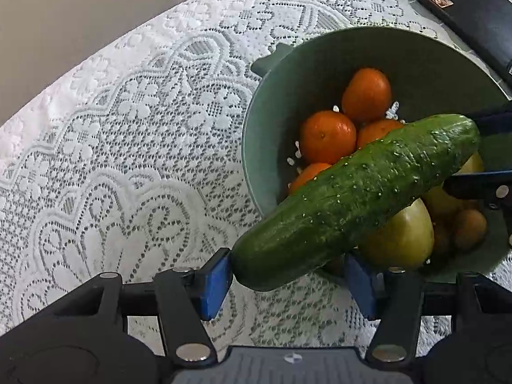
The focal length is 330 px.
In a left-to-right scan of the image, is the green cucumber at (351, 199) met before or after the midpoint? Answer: After
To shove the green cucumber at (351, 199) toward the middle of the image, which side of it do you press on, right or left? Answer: Right
